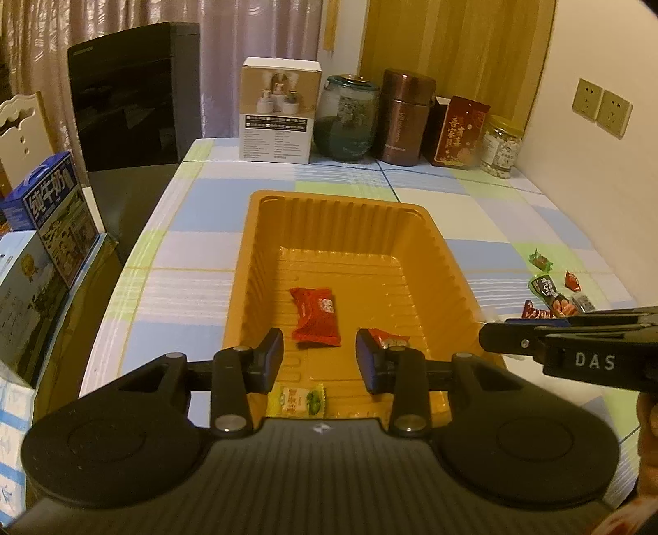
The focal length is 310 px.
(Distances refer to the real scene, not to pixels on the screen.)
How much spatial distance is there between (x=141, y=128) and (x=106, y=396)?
0.779 meters

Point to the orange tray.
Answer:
(263, 255)

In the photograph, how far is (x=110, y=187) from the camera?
2.334 ft

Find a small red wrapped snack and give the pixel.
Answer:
(387,338)

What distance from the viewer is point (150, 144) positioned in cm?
65.7

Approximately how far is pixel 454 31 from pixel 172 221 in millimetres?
687

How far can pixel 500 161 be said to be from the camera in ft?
2.043

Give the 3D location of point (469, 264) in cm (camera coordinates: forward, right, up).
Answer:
(39.2, 20.8, -0.6)

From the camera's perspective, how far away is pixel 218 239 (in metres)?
0.372

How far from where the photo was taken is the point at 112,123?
1.951 ft

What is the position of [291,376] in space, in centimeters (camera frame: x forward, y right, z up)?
(24.8, -2.5, -9.9)

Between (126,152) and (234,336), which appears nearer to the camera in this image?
(234,336)

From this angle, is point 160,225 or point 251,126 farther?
point 251,126

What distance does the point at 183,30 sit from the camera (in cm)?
54.8

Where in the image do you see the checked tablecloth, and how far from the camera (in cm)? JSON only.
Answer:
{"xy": [185, 263], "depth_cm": 33.3}

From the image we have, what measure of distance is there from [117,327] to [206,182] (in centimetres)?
29.3

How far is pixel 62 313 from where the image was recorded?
0.529m

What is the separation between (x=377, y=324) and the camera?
30.4 cm

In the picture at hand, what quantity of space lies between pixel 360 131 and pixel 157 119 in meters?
0.489

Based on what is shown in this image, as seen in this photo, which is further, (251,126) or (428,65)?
(428,65)
